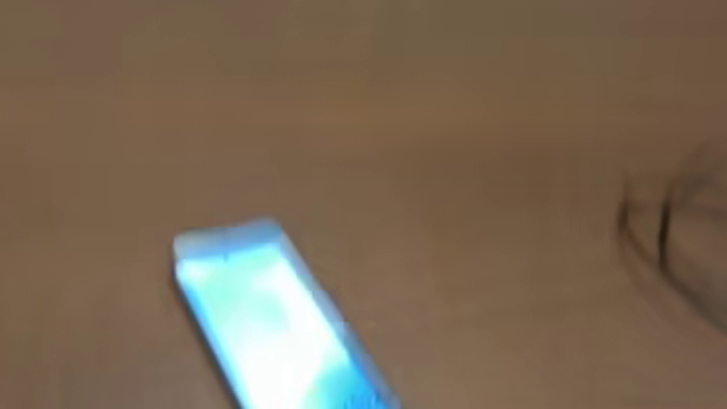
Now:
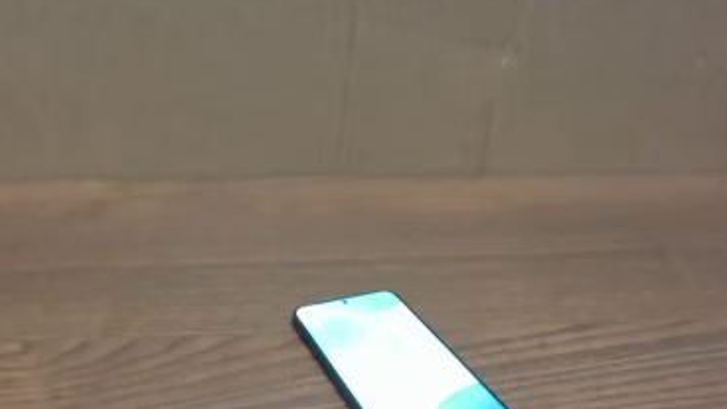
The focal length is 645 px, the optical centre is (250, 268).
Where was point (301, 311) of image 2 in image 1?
[180, 266]
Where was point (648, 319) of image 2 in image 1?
[521, 278]
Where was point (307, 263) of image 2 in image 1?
[191, 200]
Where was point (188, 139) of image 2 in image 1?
[65, 34]
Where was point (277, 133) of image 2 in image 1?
[167, 35]
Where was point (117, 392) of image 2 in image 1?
out of view
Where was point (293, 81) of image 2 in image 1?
out of view
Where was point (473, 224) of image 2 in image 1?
[368, 156]
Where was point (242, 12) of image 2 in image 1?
out of view
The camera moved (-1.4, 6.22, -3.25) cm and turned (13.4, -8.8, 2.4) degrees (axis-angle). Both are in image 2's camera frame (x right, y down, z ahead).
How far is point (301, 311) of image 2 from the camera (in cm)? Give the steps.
Same point in image 1: (180, 266)
Lens distortion: small
Without the rotation = (180, 266) rotated by (-13.4, 8.8, -2.4) degrees = (282, 420)
Shift in y = 420 - 311 = 109 px
Pixels from centre = 420 - 268 = 152 px
Depth = (focal length · move down - pixels from centre · move ahead) / shift = (645 · 6.22 - 152 · (-3.25)) / 109 = (4011.9 - (-494)) / 109 = 4505.9 / 109 = 41.3 cm
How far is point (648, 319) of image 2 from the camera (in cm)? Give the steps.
Same point in image 1: (521, 278)
Lens distortion: small
Without the rotation = (521, 278) rotated by (-13.4, 8.8, -2.4) degrees = (662, 425)
Shift in y = 425 - 319 = 106 px
Pixels from centre = 425 - 268 = 157 px
Depth = (focal length · move down - pixels from centre · move ahead) / shift = (645 · 6.22 - 157 · (-3.25)) / 106 = (4011.9 - (-510.25)) / 106 = 4522.15 / 106 = 42.7 cm
